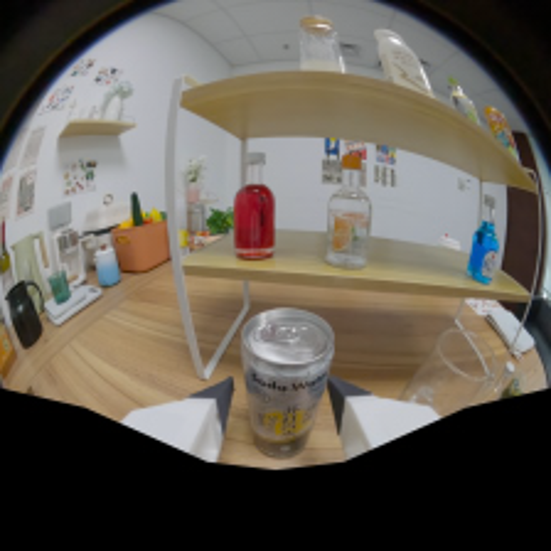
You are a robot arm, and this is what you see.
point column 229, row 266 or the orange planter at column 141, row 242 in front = point column 229, row 266
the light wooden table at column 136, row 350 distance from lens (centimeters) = 27.9
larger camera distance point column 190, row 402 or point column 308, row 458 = point column 308, row 458
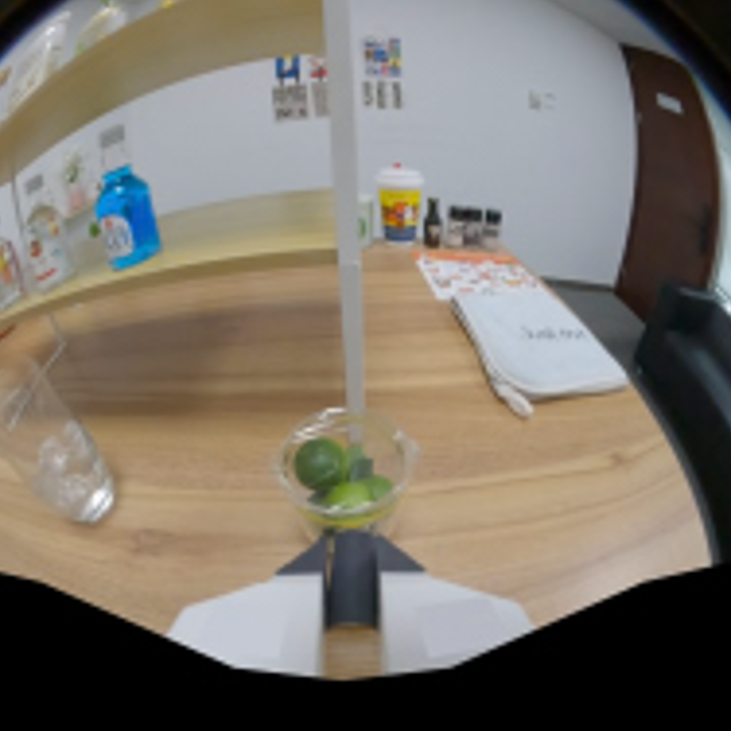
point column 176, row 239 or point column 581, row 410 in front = point column 176, row 239
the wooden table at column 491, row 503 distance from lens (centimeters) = 22.0
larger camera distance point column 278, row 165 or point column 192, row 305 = point column 278, row 165
